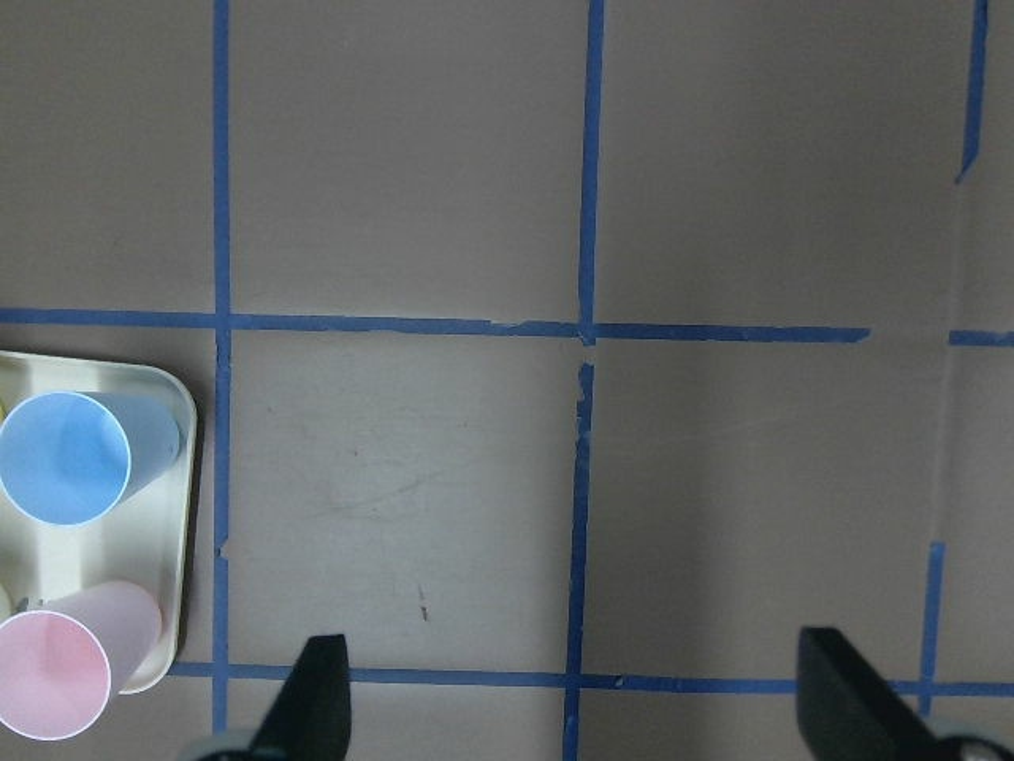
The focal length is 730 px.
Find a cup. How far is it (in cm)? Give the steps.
Position in the image: (72, 650)
Edges: (57, 601), (97, 716)
Span in the image = √((97 - 57)² + (716 - 601)²) = 122 px
Physical span ≈ 7.1 cm
Distance = focal length × physical span / span in the image = 730 × 7.1 / 122 = 42.5 cm
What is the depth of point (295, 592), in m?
0.499
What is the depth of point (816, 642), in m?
0.137
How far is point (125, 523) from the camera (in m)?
0.492
